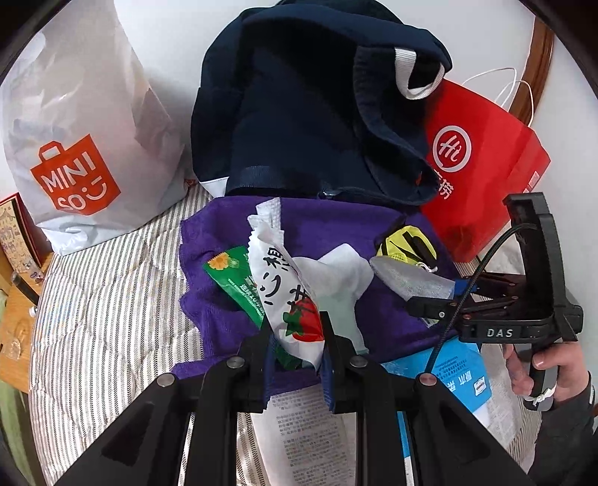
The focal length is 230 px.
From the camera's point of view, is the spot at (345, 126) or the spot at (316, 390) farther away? The spot at (345, 126)
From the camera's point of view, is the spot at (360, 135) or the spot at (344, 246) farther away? The spot at (360, 135)
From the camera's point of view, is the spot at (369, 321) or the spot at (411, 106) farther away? The spot at (411, 106)
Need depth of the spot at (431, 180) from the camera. Roughly 26.9 centimeters
